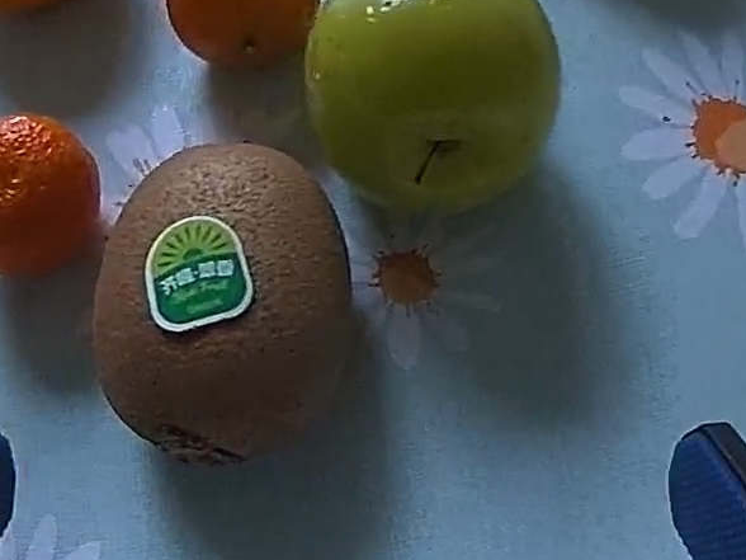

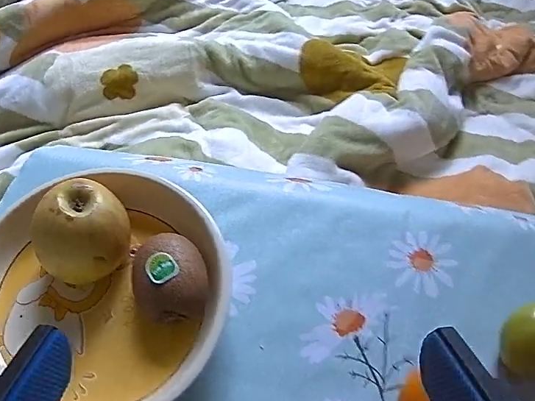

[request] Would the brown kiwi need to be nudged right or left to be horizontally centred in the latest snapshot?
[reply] Right
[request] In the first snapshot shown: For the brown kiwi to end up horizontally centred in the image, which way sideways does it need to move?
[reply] Right
